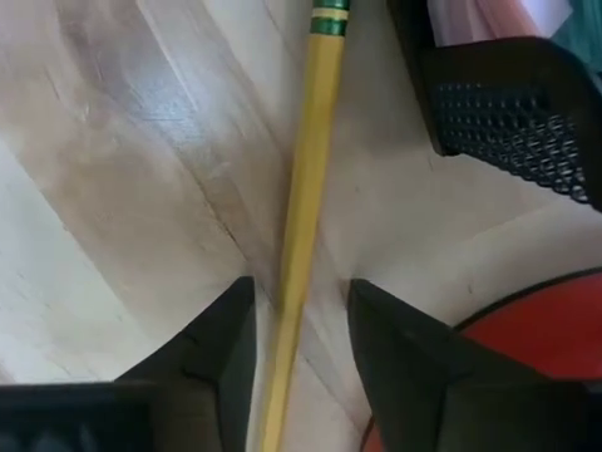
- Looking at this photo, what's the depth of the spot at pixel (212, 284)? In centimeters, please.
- 10.4 cm
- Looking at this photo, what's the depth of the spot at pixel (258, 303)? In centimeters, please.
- 10.7 cm
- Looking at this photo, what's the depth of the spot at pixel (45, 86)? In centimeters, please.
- 8.3 cm
